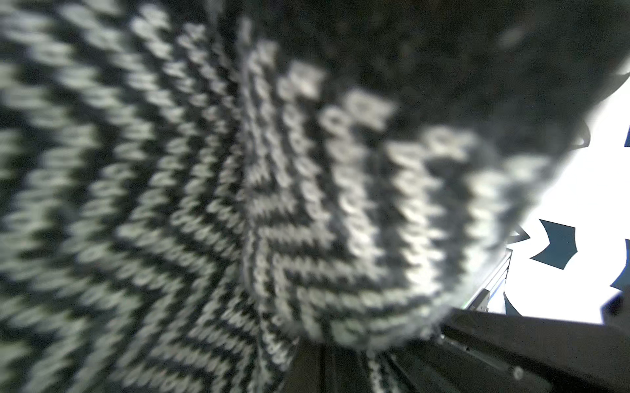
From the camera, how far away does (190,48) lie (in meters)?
0.062

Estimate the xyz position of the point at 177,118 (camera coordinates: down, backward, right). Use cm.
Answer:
(-1.9, -6.3, -4.0)

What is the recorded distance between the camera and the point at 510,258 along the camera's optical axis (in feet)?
1.861

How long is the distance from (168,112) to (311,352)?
0.077m

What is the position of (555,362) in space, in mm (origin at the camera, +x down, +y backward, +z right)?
(56, -75, 81)

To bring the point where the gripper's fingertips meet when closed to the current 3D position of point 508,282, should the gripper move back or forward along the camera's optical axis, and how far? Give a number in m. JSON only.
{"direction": "forward", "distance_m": 0.481}

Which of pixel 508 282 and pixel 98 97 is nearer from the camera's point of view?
pixel 98 97

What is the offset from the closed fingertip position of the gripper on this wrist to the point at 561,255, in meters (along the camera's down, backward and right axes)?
(0.087, -0.398, 0.547)

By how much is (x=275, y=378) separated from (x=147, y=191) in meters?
0.080

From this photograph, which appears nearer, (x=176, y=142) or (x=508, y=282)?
(x=176, y=142)

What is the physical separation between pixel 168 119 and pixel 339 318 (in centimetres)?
7.2

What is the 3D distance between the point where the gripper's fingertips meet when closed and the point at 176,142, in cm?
8.2

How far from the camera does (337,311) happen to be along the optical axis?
64 millimetres

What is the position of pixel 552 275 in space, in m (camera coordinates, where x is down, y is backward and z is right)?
(0.185, -0.509, 0.541)

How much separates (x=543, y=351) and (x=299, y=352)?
0.088m

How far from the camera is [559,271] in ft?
1.630

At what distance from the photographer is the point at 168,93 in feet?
0.197

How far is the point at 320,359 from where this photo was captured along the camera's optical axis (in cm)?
6.4

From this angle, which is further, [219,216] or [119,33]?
[219,216]

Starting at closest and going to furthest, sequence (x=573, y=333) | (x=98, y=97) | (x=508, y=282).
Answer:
1. (x=98, y=97)
2. (x=573, y=333)
3. (x=508, y=282)

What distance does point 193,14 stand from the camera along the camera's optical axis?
0.061m

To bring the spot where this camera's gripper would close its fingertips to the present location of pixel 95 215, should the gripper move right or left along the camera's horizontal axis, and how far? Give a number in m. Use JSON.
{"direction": "left", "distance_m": 0.059}

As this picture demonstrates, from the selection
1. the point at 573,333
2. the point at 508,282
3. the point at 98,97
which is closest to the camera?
the point at 98,97

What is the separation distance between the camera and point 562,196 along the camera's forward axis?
0.486 meters

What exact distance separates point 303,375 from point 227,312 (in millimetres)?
46

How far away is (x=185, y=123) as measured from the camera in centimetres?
6.5
